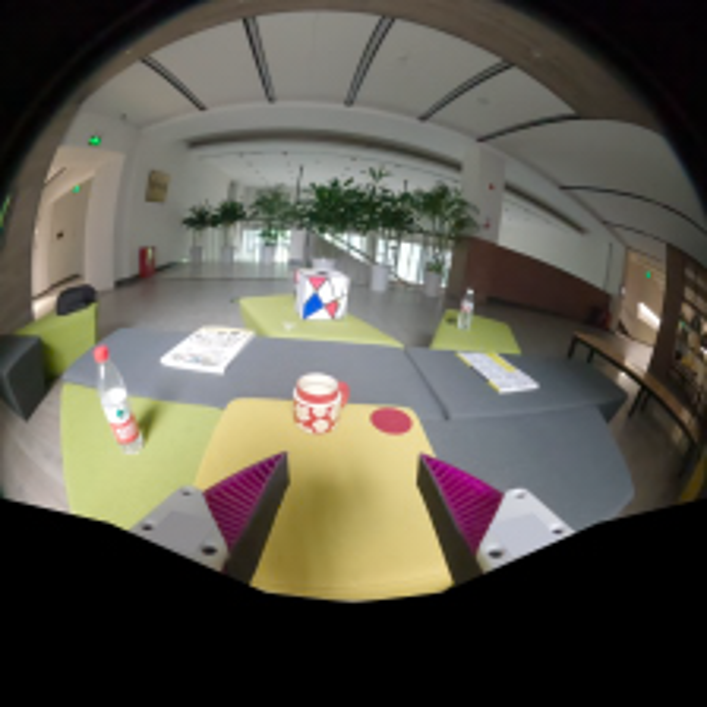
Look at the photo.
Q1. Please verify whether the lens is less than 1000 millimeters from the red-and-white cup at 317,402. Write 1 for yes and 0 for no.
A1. 1

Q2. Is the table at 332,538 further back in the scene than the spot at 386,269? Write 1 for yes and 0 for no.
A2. 0

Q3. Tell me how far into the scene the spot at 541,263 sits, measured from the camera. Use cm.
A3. It's about 475.2 centimeters away.

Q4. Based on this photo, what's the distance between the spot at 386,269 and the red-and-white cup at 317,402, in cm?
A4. Approximately 403.0 centimeters.

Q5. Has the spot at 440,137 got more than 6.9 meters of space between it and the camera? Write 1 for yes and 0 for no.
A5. 0

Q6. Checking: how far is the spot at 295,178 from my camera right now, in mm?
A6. About 8264 millimeters from the camera.

